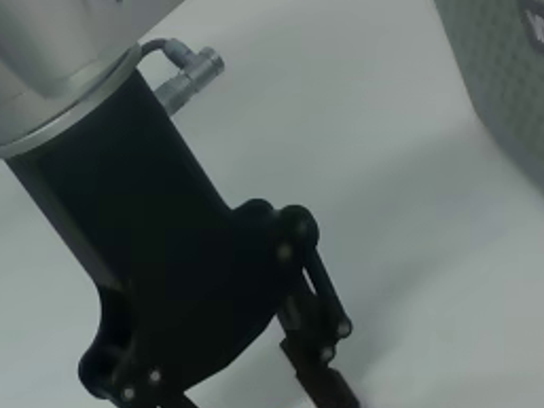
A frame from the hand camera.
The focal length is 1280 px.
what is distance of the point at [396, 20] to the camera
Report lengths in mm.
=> 653 millimeters.
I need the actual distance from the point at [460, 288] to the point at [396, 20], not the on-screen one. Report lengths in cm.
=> 21.3 centimeters.
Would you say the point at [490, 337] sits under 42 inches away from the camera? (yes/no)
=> Yes.
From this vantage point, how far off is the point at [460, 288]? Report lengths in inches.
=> 18.8 inches.
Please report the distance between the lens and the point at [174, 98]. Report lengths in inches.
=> 26.6 inches.
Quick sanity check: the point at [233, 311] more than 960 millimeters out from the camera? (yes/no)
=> No.
